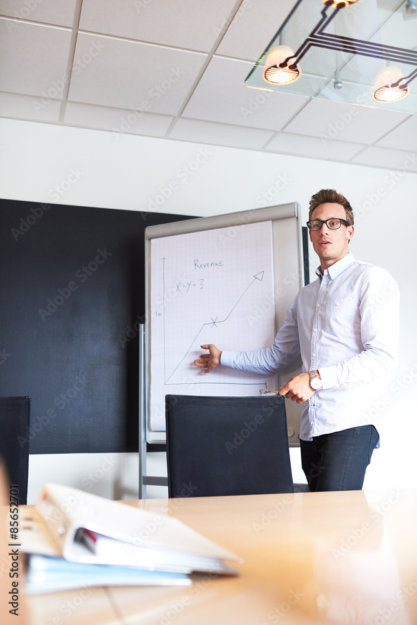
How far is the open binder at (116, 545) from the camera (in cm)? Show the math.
Opposite edges: (27, 571), (240, 560)
Actual size ≈ 25.9 cm
Size in the image = √((240 - 27)² + (571 - 560)²) = 213 px
Focal length ≈ 480 px
Depth = focal length × actual size / size in the image = 480 × 25.9 / 213 = 58.4 cm
